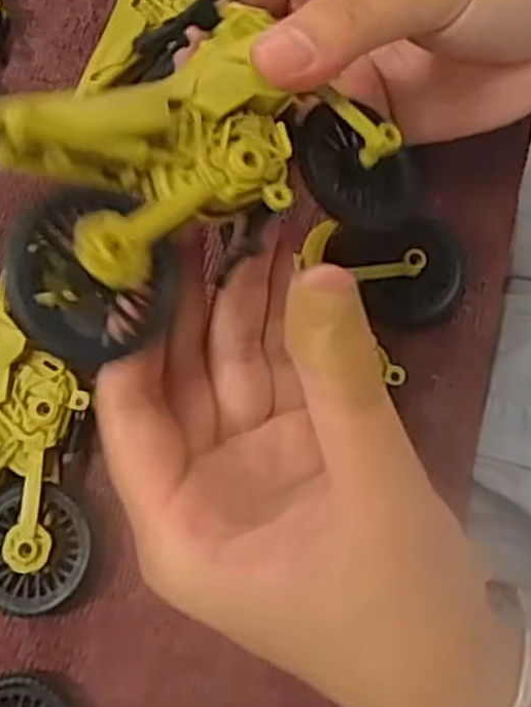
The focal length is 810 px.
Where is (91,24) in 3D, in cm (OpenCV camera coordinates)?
(-6.7, -12.7, 29.3)

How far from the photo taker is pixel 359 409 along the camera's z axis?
174 millimetres

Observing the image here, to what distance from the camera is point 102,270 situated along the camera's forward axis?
0.15 meters

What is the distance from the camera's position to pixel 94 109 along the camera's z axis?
16.6 centimetres

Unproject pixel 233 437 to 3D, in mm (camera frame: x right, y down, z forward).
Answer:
(-9, 20, 218)

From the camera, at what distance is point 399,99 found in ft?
0.78

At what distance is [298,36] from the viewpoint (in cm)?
17.9

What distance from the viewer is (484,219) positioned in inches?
11.14

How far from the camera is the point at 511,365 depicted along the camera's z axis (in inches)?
14.45

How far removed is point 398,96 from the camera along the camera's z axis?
23.8 centimetres

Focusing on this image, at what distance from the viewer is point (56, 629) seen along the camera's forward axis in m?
0.27

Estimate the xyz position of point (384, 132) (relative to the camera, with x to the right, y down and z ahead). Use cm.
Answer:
(3.0, -5.7, 20.1)
